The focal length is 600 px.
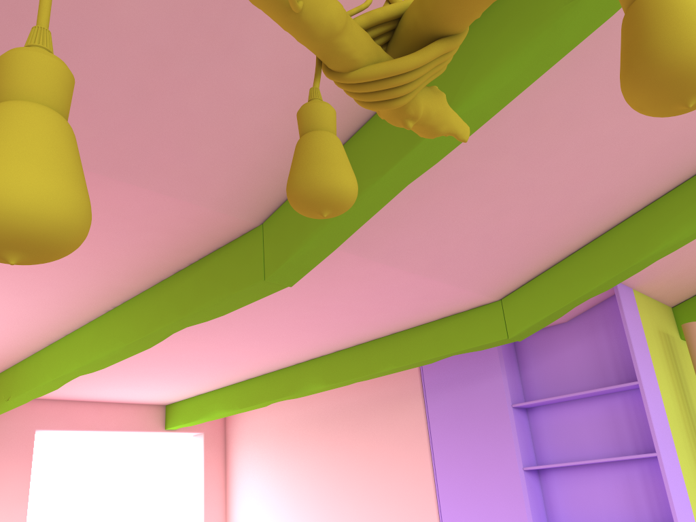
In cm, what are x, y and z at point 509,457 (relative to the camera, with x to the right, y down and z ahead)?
(124, 146, 463)

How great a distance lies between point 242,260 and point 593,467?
321 cm

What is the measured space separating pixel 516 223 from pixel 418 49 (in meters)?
2.44

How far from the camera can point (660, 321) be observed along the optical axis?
4830 mm

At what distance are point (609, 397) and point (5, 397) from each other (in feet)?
14.9

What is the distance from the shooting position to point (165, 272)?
10.2 ft

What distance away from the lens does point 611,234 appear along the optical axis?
3631mm

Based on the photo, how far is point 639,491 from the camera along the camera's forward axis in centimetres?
418

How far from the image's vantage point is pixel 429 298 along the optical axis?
390cm

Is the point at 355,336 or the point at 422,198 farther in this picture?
the point at 355,336

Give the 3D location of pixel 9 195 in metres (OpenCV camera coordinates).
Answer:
(-0.23, -0.05, 0.41)

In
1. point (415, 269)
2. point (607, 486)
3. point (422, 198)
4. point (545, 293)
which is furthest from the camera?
point (607, 486)

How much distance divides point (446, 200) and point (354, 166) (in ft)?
2.47

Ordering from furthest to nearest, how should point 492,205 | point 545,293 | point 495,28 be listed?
point 545,293, point 492,205, point 495,28

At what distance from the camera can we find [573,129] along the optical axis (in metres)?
2.73

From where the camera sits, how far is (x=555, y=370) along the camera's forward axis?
478cm

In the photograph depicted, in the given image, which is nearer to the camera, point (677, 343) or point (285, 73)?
point (285, 73)

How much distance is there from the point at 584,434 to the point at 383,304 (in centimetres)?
192

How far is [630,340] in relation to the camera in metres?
4.20

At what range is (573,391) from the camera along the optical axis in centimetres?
464

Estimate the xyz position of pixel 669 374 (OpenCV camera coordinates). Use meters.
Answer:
(2.43, 0.80, 4.57)

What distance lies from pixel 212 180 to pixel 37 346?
2601mm

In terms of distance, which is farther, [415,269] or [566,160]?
[415,269]
